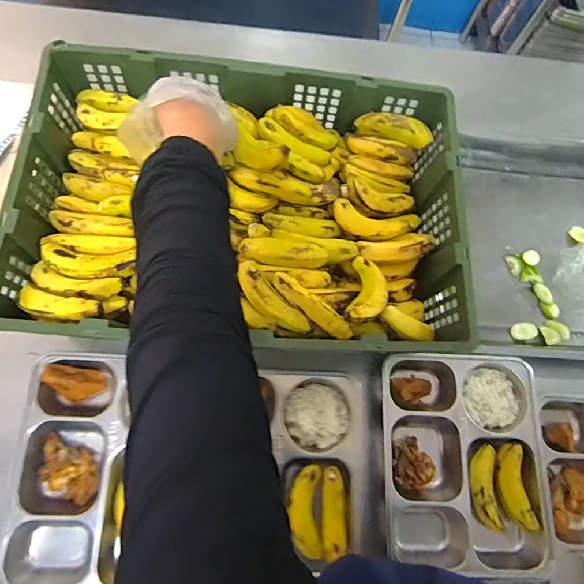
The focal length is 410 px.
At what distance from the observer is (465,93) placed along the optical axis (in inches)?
29.78

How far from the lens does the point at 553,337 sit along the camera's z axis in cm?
65.1

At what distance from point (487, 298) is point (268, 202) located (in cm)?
41.0

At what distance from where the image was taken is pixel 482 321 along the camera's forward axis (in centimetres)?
67.2

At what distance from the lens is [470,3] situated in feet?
6.141

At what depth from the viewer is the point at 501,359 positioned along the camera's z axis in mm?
605

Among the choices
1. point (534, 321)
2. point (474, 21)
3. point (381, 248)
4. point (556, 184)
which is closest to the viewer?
point (381, 248)

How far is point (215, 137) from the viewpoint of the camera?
18.95 inches

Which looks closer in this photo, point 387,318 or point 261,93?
point 387,318

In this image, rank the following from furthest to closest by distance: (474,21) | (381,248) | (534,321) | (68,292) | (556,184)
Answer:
1. (474,21)
2. (556,184)
3. (534,321)
4. (381,248)
5. (68,292)

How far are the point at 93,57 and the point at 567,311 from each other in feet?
2.672

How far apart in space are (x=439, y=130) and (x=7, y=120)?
2.089 ft

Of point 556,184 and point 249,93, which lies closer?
point 249,93

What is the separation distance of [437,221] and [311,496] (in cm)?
41.2

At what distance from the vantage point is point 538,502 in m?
0.552

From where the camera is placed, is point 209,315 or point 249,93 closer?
point 209,315

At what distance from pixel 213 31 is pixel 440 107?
464 mm

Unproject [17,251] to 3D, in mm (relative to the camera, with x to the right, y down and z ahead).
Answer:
(-323, -48, 482)

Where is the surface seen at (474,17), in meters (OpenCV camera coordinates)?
(0.836, -1.256, 1.879)

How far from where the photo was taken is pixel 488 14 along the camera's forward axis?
5.900 feet

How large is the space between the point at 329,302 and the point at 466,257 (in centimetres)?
17.9

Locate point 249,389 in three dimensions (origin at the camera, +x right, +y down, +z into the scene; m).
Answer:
(-0.029, 0.066, 0.278)

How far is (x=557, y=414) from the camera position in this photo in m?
0.631
